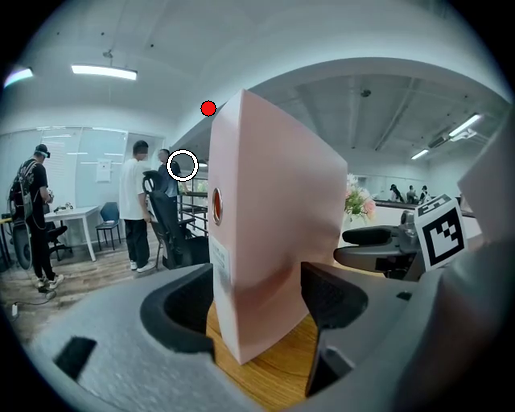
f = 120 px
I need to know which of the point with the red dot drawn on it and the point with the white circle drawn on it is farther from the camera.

point with the white circle drawn on it

